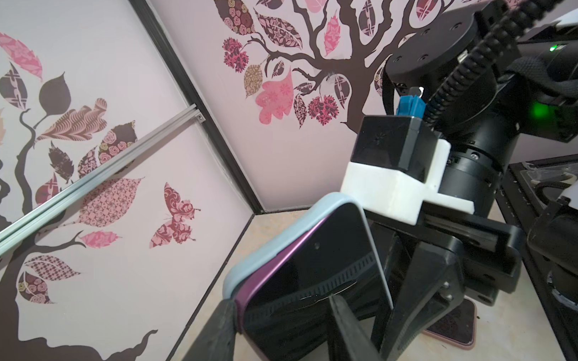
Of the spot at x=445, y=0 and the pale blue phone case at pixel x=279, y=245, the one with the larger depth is the spot at x=445, y=0.
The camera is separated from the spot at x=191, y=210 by 755 millimeters.
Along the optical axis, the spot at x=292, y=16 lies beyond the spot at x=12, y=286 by 156 millimeters.
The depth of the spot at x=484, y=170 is 179 millimeters.
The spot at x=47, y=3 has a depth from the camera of 487 millimeters.
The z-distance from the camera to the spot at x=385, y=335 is 156 millimeters.
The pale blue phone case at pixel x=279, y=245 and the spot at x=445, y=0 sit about 590 millimeters from each other.
